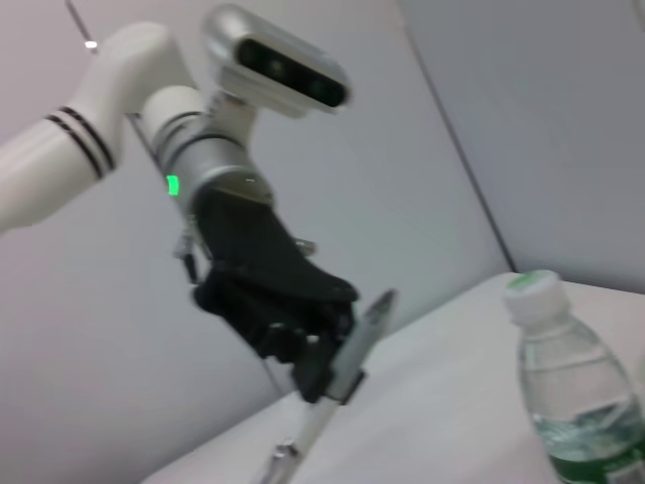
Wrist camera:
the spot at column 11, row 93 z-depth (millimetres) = 732
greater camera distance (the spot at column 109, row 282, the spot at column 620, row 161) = spot at column 109, row 282
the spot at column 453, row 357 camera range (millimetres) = 724
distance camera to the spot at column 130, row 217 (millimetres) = 779
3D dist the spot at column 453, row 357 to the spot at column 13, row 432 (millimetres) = 547
